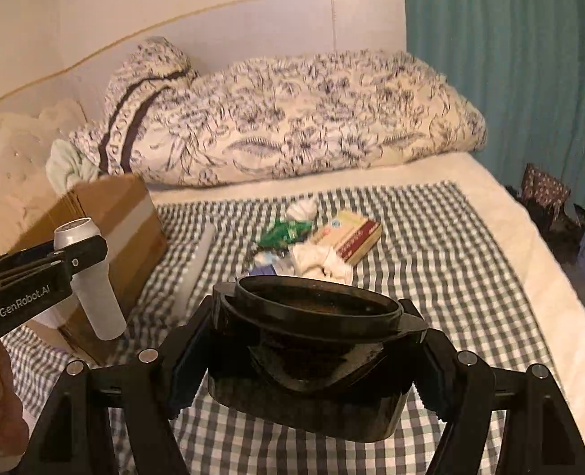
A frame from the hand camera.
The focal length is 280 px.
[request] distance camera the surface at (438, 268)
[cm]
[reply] That's 35.8 cm.
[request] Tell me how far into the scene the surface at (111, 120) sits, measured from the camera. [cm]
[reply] Around 61.1 cm.
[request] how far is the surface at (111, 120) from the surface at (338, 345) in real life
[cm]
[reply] Somewhere around 83.2 cm.
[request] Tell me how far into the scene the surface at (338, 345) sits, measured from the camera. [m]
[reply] 0.076 m or so.
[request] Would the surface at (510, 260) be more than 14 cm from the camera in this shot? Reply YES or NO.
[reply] YES
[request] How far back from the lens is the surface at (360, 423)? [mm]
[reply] Somewhere near 78 mm.
